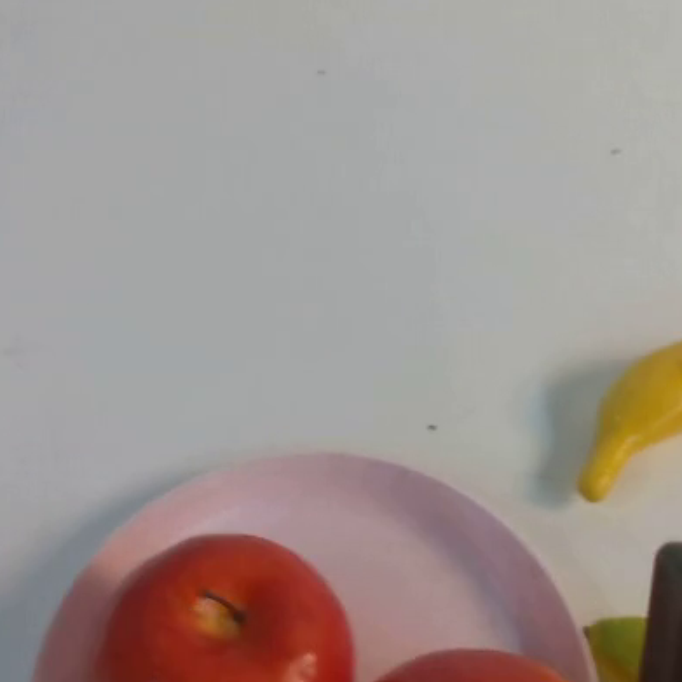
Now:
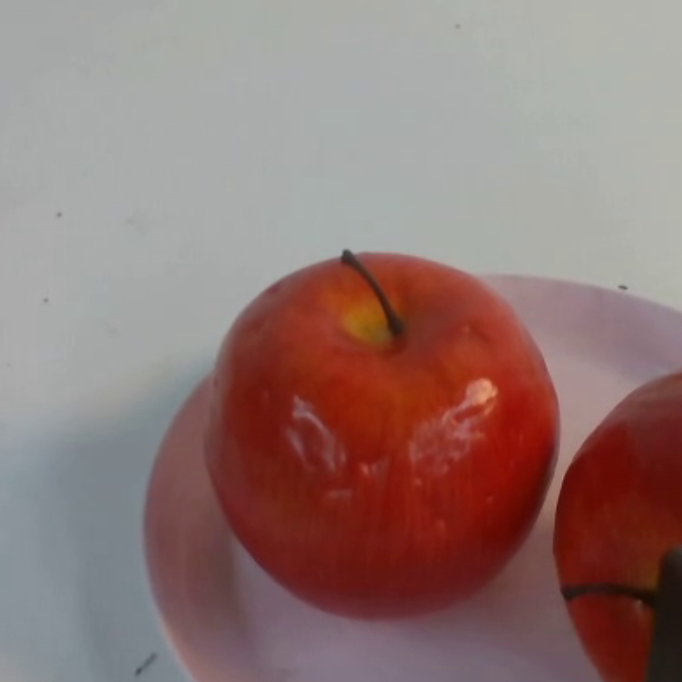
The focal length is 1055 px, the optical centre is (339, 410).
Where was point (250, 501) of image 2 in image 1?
out of view
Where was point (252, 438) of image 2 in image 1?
out of view
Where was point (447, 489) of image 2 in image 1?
out of view
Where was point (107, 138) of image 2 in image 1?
[3, 244]
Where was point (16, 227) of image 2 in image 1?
out of view
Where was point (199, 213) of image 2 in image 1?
[89, 341]
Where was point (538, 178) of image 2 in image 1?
[380, 297]
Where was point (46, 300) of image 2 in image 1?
out of view
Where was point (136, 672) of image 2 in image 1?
out of view
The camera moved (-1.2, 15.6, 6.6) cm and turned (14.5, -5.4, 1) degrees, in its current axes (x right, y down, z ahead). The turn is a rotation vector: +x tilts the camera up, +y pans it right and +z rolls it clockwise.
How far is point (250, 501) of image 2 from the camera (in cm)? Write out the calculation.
Same point in image 1: out of view, so can't triangulate
Estimated depth ≈ 22.1 cm
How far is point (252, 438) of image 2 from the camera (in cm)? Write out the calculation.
Same point in image 1: out of view, so can't triangulate
Estimated depth ≈ 21.4 cm
